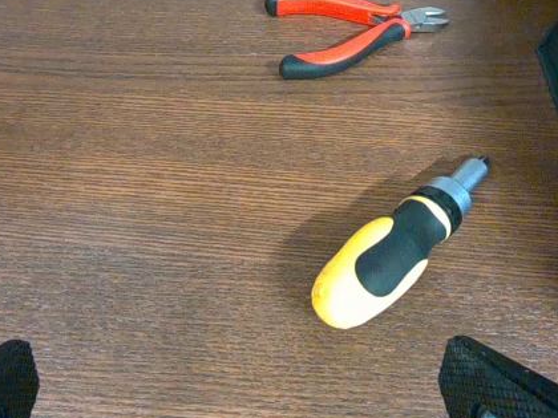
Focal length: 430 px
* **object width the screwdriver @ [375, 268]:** 24 mm
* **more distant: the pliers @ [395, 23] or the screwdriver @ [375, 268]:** the pliers
